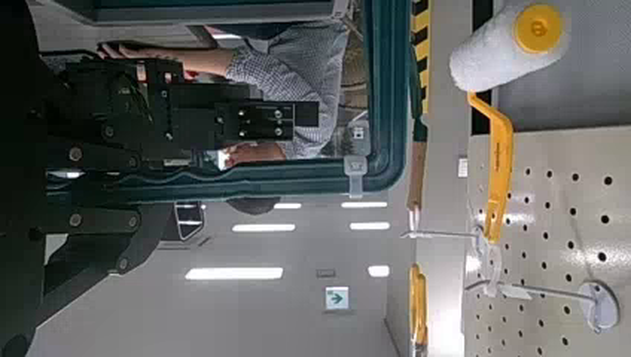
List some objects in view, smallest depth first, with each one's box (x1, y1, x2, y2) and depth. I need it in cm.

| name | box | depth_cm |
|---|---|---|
| white yellow paint roller | [449, 1, 570, 244] | 18.0 |
| yellow handled tool | [467, 92, 513, 244] | 22.9 |
| metal pegboard hook | [464, 280, 621, 333] | 24.0 |
| white pegboard | [463, 126, 631, 357] | 27.2 |
| yellow handled tool | [409, 263, 429, 345] | 40.7 |
| green exit sign | [324, 287, 350, 311] | 311.7 |
| ceiling light | [186, 268, 283, 280] | 328.6 |
| ceiling light | [368, 265, 390, 278] | 329.3 |
| ceiling light | [232, 225, 296, 232] | 362.0 |
| ceiling light | [350, 222, 390, 231] | 362.8 |

